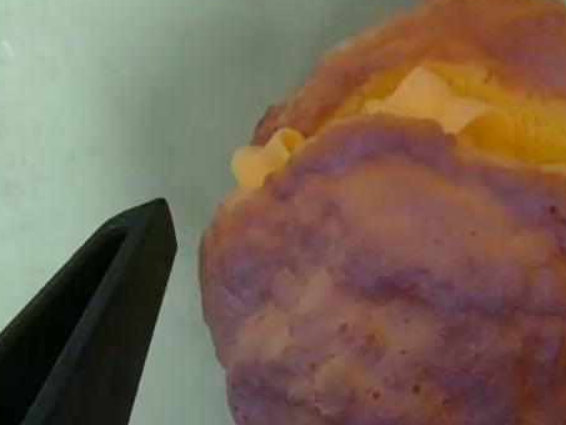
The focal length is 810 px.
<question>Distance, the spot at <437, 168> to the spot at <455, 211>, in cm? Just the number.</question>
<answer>0.5</answer>
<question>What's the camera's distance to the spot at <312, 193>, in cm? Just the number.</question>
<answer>8.5</answer>
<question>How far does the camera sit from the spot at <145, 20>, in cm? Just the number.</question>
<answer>14.0</answer>
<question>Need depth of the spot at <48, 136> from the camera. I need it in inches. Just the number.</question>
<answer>5.8</answer>
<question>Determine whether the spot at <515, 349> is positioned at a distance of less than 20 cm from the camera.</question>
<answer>yes</answer>
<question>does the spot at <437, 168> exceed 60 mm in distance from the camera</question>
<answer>yes</answer>
